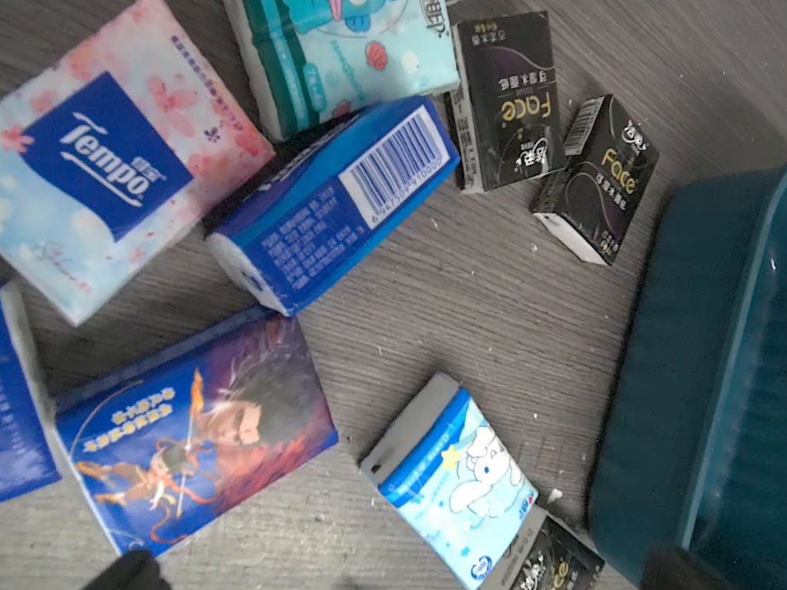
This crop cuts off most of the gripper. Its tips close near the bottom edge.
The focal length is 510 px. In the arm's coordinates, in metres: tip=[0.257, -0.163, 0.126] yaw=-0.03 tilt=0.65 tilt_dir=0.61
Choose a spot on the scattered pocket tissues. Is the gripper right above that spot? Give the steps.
Scattered pocket tissues: at (91, 164)
Spot straight below the gripper: (259, 432)
Gap right in the picture: about -0.043 m
Gap up in the picture: about 0.077 m
Picture right, in the arm's axes = (cos(yaw), sin(yaw)) = (cos(-0.03), sin(-0.03)) = (1.000, -0.030)
Picture up, in the arm's axes = (-sin(yaw), cos(yaw)) = (0.030, 1.000)
Move = gap right * picture right + gap up * picture up = -0.043 * (1.000, -0.030) + 0.077 * (0.030, 1.000) = (-0.041, 0.078) m
Target = tip + move = (0.257, -0.163) + (-0.041, 0.078) = (0.216, -0.085) m
Length of the move = sqrt((-0.041)^2 + 0.078^2) = 0.088 m
Lined up (within 0.02 m)? 0.088 >= 0.02, so no
